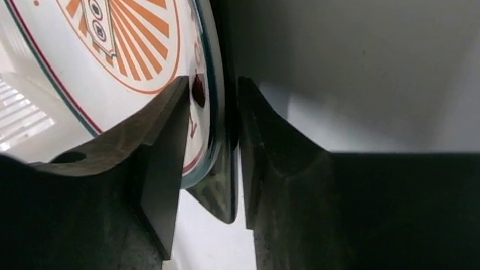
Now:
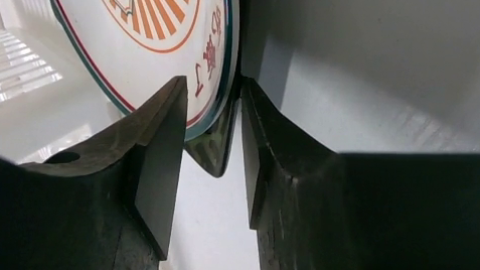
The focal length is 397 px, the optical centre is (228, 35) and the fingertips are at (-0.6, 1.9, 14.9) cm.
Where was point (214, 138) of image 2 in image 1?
[220, 179]
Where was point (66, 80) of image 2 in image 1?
[60, 125]
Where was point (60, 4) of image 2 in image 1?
[43, 55]
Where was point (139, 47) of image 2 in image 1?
[128, 90]
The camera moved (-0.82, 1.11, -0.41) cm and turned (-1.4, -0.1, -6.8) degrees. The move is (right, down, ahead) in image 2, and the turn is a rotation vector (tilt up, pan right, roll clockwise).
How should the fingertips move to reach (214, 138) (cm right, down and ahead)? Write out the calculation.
In image 1: (220, 179)
Lens distortion: small
With the camera's turn undone = (220, 179) rotated by (1.4, 0.1, 6.8) degrees = (204, 166)
Disparity in y = 166 - 138 = 28 px
Pixels from centre = 166 - 35 = 131 px
Depth = (focal length * move down - pixels from centre * move ahead) / disparity = (397 * 1.11 - 131 * (-0.41)) / 28 = (440.67 - (-53.71)) / 28 = 494.38 / 28 = 17.7 cm
Right of the camera = (x - centre x) * depth / focal length = (214 - 228) * 17.7 / 397 = -0.6 cm
Down from the camera = (y - centre y) * depth / focal length = (138 - 35) * 17.7 / 397 = 4.6 cm
From the fingertips = (right, down, depth) - fingertips = (-0.6, 4.6, 17.7) - (-0.6, 1.9, 14.9) = (0.0, 2.7, 2.8) cm
Would the fingertips close on that exact spot? no
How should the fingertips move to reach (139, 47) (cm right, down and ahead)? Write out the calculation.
In image 1: (128, 90)
Lens distortion: small
With the camera's turn undone = (128, 90) rotated by (1.4, 0.1, 6.8) degrees = (124, 68)
Disparity in y = 68 - 47 = 21 px
Pixels from centre = 68 - 35 = 33 px
Depth = (focal length * move down - pixels from centre * move ahead) / disparity = (397 * 1.11 - 33 * (-0.41)) / 21 = (440.67 - (-13.53)) / 21 = 454.2 / 21 = 21.6 cm
Right of the camera = (x - centre x) * depth / focal length = (139 - 228) * 21.6 / 397 = -4.8 cm
Down from the camera = (y - centre y) * depth / focal length = (47 - 35) * 21.6 / 397 = 0.7 cm
From the fingertips = (right, down, depth) - fingertips = (-4.8, 0.7, 21.6) - (-0.6, 1.9, 14.9) = (-4.2, -1.2, 6.7) cm
Would the fingertips close on that exact spot? no
